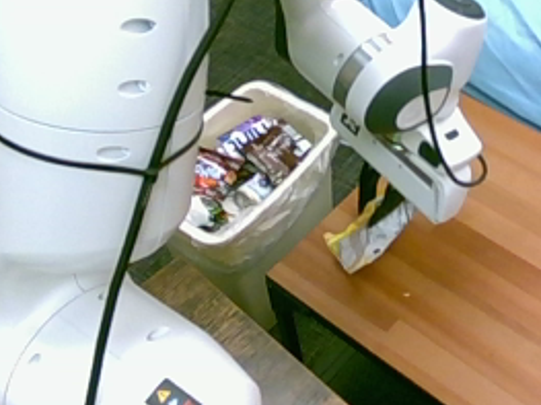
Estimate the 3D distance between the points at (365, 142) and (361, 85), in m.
0.213
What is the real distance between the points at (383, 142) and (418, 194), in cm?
7.3
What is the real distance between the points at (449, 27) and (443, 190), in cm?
19.4
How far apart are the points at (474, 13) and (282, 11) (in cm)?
18.9
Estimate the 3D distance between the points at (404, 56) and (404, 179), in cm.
21.6
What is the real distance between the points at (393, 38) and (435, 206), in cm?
22.9
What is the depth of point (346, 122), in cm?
98.6
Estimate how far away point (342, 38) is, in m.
0.783
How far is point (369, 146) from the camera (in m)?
0.971
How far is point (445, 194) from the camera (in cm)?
89.6
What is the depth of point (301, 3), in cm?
76.4
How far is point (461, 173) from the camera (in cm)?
90.2
